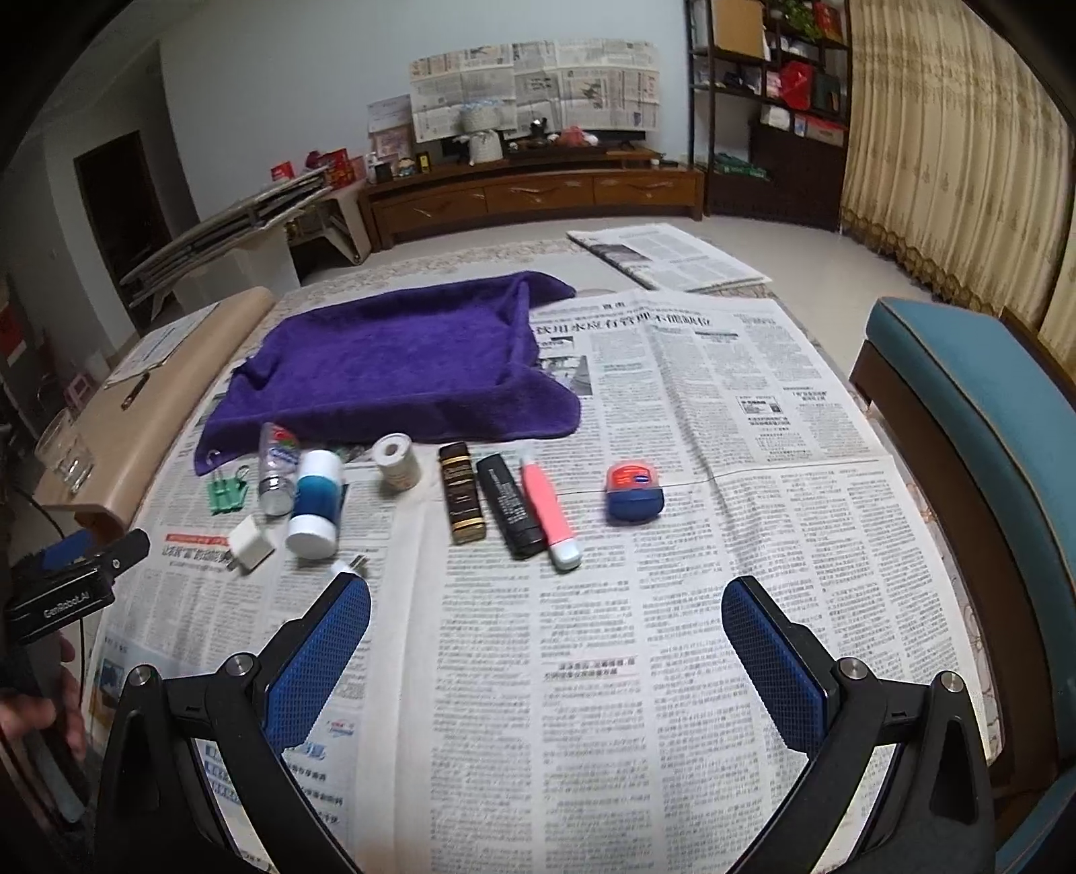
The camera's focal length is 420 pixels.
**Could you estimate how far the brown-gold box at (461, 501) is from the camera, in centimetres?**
Roughly 26.4 centimetres

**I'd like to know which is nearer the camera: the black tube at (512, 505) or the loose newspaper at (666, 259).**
The black tube

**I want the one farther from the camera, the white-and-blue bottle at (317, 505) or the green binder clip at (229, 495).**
The green binder clip

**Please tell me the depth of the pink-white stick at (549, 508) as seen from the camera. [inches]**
Roughly 10.0 inches

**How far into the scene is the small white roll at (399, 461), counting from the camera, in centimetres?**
Roughly 26.8 centimetres

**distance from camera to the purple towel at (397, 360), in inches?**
Roughly 15.5 inches

